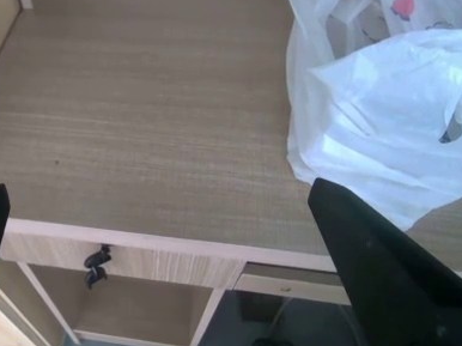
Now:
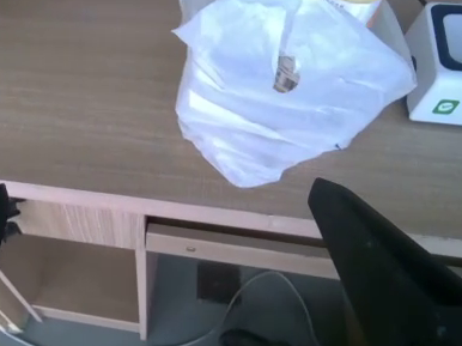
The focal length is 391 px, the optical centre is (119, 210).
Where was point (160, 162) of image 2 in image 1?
[271, 205]
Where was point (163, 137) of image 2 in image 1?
[267, 176]
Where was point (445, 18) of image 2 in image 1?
out of view
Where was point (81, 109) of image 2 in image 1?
[174, 145]
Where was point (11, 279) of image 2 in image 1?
[58, 306]
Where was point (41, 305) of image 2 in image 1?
[82, 330]
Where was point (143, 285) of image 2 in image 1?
[207, 316]
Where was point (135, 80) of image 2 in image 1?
[226, 112]
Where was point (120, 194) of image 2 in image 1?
[233, 243]
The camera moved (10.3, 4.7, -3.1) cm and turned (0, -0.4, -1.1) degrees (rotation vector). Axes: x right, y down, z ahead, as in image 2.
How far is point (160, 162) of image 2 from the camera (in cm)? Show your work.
Match in image 1: (271, 205)
Lens distortion: small
Without the rotation = (271, 205) rotated by (0, 0.4, 1.1) degrees = (274, 208)
Parallax in x = 274 - 160 = 114 px
Pixels from centre = 274 - 119 = 155 px
Depth = (focal length × move right - pixels from centre × move ahead) / parallax = (391 × 10.3 - 155 × (-3.1)) / 114 = (4027.3 - (-480.5)) / 114 = 4507.8 / 114 = 39.5 cm
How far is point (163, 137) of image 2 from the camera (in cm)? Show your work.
Match in image 1: (267, 176)
Lens distortion: small
Without the rotation = (267, 176) rotated by (0, 0.4, 1.1) degrees = (271, 179)
Parallax in x = 271 - 163 = 108 px
Pixels from centre = 271 - 119 = 152 px
Depth = (focal length × move right - pixels from centre × move ahead) / parallax = (391 × 10.3 - 152 × (-3.1)) / 108 = (4027.3 - (-471.2)) / 108 = 4498.5 / 108 = 41.7 cm
